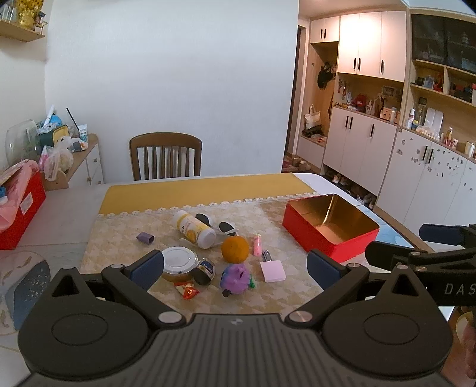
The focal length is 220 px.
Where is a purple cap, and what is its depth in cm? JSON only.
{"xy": [142, 237], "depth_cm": 44.0}
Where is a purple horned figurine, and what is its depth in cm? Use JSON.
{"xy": [237, 278], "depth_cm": 33.2}
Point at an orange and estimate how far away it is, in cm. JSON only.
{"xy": [235, 247], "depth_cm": 39.5}
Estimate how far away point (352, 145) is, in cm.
226.8
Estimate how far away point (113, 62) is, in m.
0.94
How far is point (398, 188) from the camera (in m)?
1.77
